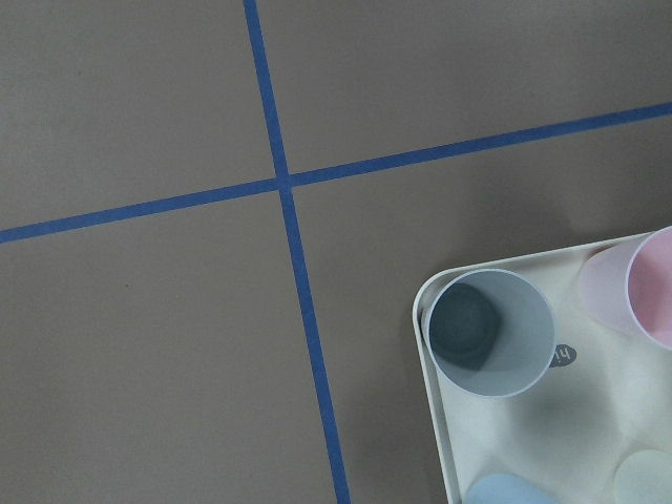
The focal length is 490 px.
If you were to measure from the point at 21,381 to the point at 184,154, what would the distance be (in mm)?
213

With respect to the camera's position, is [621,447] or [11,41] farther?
[11,41]

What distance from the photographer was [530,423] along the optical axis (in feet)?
1.19

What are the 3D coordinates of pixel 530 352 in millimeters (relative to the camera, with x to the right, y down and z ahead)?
(123, 62, 309)

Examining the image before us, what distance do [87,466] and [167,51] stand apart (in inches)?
12.85

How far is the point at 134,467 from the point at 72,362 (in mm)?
92

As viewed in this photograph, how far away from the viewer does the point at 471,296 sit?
36.6 centimetres

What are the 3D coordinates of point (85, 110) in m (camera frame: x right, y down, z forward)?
(-0.199, -0.114, 0.386)

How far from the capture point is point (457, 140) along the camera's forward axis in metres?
0.38

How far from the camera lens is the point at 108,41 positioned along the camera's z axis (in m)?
0.39

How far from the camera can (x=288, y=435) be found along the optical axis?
1.201 feet

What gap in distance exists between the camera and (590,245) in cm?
36.3

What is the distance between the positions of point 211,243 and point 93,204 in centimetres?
9.7

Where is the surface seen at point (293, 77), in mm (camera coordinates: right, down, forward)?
(-34, -141, 386)

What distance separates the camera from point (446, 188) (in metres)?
0.38

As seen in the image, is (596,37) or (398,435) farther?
(596,37)

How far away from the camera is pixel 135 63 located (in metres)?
0.39

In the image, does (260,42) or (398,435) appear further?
(260,42)

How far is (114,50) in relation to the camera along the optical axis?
389 millimetres

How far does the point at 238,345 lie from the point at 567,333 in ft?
0.82

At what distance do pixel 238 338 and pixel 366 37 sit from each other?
257 millimetres
